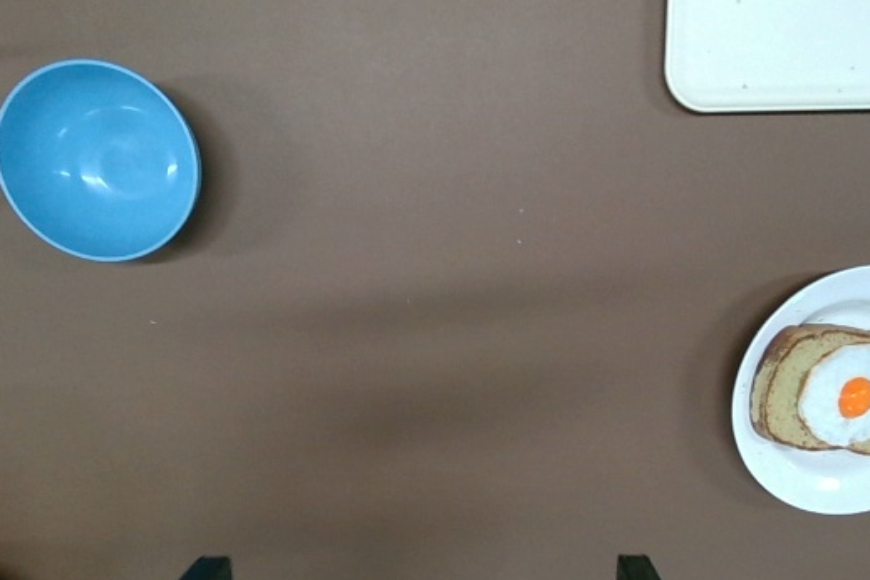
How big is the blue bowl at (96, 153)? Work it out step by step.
Actual span ≈ 13.1 cm
Opposite edges: (28, 226), (161, 93)
Apparent span = √((161 - 28)² + (226 - 93)²) = 188 px
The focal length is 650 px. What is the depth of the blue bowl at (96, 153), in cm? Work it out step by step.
Distance = focal length × actual span / apparent span = 650 × 13.1 / 188 = 45.3 cm
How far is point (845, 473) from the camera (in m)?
0.577
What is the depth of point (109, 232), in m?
0.480
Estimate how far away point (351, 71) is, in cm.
48.8
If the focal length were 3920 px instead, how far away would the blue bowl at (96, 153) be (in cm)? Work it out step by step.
Distance = focal length × actual span / apparent span = 3920 × 13.1 / 188 = 273.1 cm
